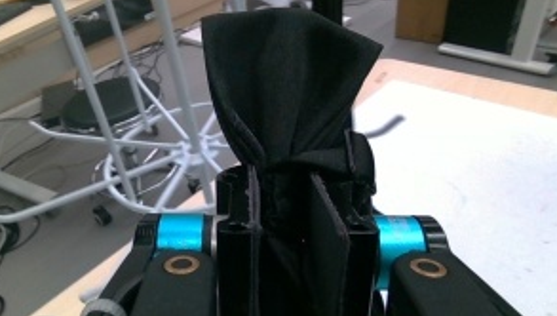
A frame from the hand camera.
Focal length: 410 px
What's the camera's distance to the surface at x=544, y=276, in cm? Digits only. 37.7
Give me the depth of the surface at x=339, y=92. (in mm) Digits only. 94
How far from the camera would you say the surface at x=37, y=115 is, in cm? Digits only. 211.6
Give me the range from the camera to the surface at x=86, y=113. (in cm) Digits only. 118.2
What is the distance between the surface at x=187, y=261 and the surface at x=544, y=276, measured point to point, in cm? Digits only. 40.4
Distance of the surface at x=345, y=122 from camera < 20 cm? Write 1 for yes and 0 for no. 1
